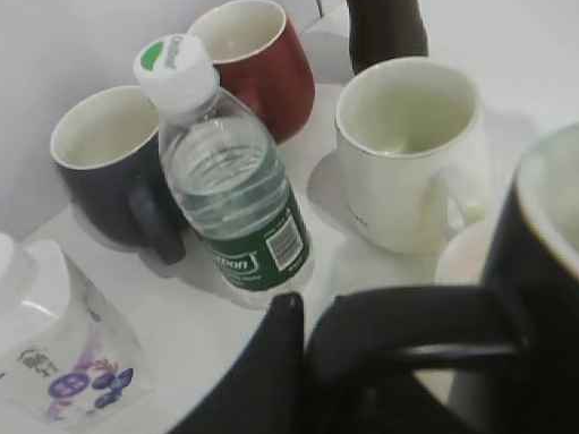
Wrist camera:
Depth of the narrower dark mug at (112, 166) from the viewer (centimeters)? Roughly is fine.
34 cm
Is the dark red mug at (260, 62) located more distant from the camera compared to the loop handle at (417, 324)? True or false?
True
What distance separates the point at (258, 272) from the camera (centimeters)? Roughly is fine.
31 cm
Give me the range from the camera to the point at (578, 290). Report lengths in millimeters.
73 mm
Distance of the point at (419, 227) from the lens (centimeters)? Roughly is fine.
32 cm
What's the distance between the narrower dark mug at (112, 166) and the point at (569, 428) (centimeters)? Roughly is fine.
30 cm
